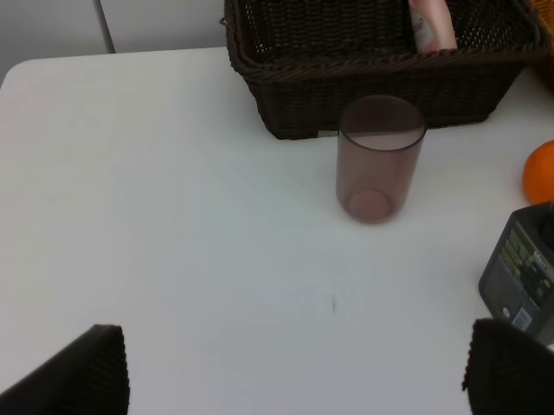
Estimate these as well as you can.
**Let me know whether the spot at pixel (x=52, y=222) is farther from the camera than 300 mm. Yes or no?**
Yes

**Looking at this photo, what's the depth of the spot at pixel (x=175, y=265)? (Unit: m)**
Roughly 0.457 m.

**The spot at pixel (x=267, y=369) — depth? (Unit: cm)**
Around 39.3 cm.

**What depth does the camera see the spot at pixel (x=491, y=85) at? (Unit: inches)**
I'd say 20.1 in.

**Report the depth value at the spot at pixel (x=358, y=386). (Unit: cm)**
The spot at pixel (x=358, y=386) sits about 38.3 cm away.

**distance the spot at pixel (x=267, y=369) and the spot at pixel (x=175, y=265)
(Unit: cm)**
Close to 12.4 cm.

